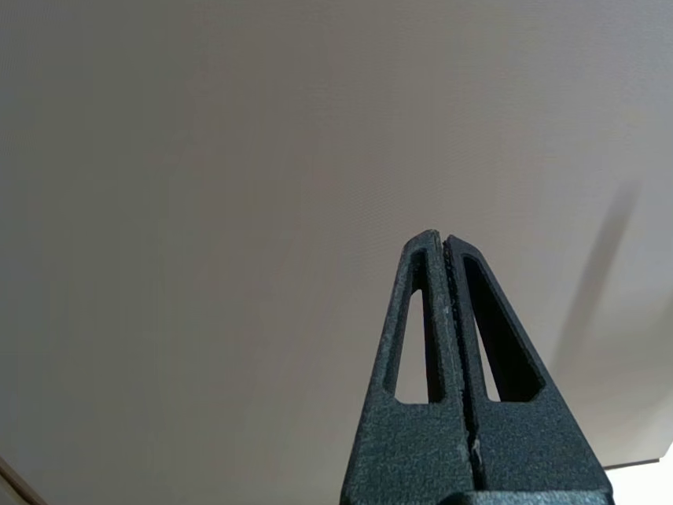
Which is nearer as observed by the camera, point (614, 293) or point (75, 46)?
point (75, 46)

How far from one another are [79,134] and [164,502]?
578 mm

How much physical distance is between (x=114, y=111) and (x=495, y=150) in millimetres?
306

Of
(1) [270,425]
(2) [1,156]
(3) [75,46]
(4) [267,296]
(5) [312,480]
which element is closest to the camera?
(3) [75,46]

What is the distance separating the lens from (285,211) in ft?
1.537

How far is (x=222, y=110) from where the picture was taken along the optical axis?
16.16 inches

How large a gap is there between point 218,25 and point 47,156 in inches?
6.97

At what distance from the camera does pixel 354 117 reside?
415 millimetres

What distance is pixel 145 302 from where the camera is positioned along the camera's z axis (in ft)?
1.736

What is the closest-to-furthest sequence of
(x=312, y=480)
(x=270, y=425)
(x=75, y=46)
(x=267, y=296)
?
(x=75, y=46) → (x=267, y=296) → (x=270, y=425) → (x=312, y=480)

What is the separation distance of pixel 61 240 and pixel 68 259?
0.021 meters

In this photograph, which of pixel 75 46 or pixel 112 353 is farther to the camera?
pixel 112 353

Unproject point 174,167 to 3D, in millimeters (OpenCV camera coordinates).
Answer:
(-131, -69, 440)

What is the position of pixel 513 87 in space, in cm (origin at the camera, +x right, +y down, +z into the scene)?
(14.2, -13.3, 40.3)

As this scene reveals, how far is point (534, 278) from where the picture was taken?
0.529 meters

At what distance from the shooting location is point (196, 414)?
64.2cm

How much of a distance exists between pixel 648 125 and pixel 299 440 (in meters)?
0.553

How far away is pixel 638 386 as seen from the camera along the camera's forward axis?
668 mm

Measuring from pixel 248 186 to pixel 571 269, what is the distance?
0.342m

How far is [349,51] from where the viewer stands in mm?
384

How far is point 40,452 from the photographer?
0.680 metres

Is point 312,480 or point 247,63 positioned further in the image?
point 312,480

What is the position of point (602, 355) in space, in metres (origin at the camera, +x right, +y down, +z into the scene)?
(0.342, 0.133, 0.620)
